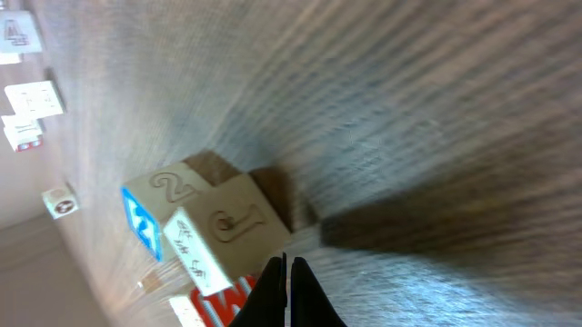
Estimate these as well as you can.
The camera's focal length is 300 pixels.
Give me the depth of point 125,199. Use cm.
13.0 cm
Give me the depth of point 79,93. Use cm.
22.2 cm
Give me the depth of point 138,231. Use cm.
13.6 cm
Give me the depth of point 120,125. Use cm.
18.8 cm
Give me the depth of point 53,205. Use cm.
39.2 cm
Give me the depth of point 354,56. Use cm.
6.9 cm
